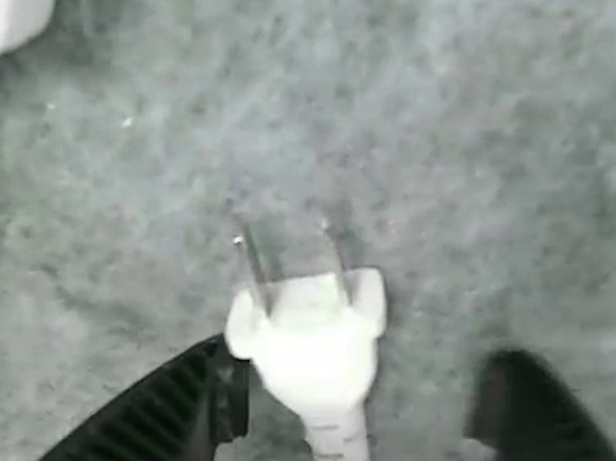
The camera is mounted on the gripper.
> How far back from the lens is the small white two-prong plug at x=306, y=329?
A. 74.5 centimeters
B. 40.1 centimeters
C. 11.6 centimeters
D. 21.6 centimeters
C
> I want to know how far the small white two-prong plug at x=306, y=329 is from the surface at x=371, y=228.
2.0 centimeters
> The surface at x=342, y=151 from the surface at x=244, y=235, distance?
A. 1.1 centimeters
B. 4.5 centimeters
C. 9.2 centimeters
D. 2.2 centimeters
D
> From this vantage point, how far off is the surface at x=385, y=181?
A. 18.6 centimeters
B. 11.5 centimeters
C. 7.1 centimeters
B
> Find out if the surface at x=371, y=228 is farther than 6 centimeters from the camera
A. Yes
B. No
A
